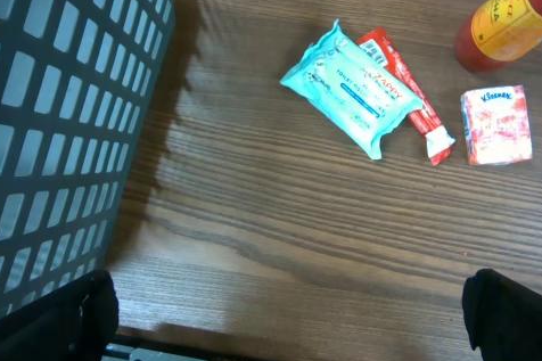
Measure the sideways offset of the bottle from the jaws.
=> The horizontal offset in the image from the tool tip to the bottle is 0.172 meters right.
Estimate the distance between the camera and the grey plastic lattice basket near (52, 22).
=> The camera is separated from the grey plastic lattice basket by 0.191 meters.
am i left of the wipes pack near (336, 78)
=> Yes.
